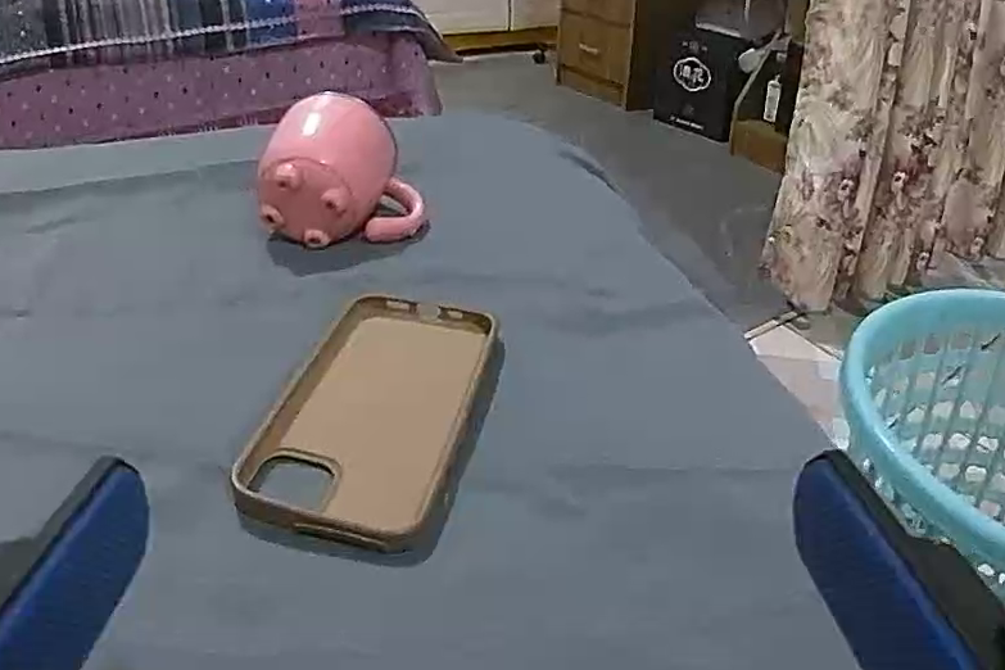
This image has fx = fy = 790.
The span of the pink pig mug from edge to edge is 0.083 metres.
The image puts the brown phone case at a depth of 0.321 metres.
